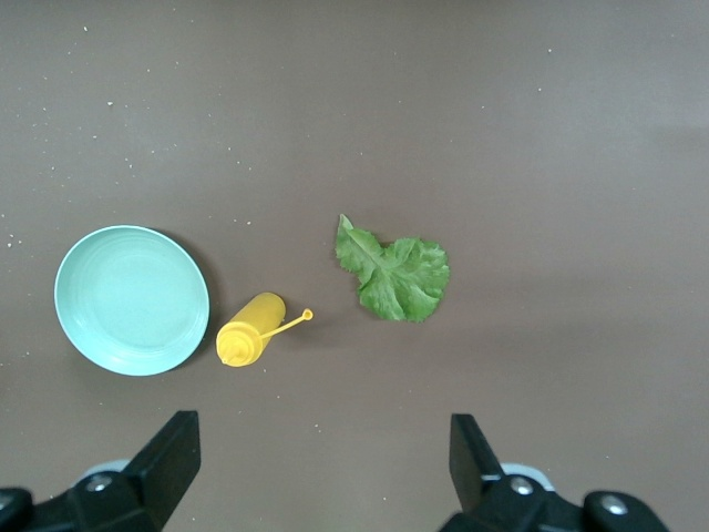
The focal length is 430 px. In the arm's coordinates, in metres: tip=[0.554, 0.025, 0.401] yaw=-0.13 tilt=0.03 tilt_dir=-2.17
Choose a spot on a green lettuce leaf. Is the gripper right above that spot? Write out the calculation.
Green lettuce leaf: at (402, 276)
Going straight down, the gripper lands at: (349, 271)
Offset right in the image ≈ 0.069 m
Offset up in the image ≈ -0.007 m
Image right, in the arm's axes = (cos(yaw), sin(yaw)) = (cos(-0.13), sin(-0.13)) = (0.992, -0.130)
Image up, in the arm's axes = (-sin(yaw), cos(yaw)) = (0.130, 0.992)
Move = offset right × image right + offset up × image up = 0.069 × (0.992, -0.130) + (-0.007) × (0.130, 0.992) = (0.068, -0.016) m
Goal = tip + move = (0.554, 0.025) + (0.068, -0.016) = (0.622, 0.009) m
Length of the move = √(0.068² + (-0.016)²) = 0.070 m
Lined up (within 0.02 m)? 0.070 ≥ 0.02, so no
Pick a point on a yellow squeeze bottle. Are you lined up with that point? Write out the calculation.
Yellow squeeze bottle: at (245, 337)
Going straight down, the gripper lands at: (349, 271)
Offset right in the image ≈ -0.100 m
Offset up in the image ≈ -0.043 m
Image right, in the arm's axes = (cos(yaw), sin(yaw)) = (cos(-0.13), sin(-0.13)) = (0.992, -0.130)
Image up, in the arm's axes = (-sin(yaw), cos(yaw)) = (0.130, 0.992)
Move = offset right × image right + offset up × image up = -0.100 × (0.992, -0.130) + (-0.043) × (0.130, 0.992) = (-0.105, -0.030) m
Goal = tip + move = (0.554, 0.025) + (-0.105, -0.030) = (0.449, -0.005) m
Length of the move = √((-0.105)² + (-0.030)²) = 0.109 m
Lined up (within 0.02 m)? 0.109 ≥ 0.02, so no
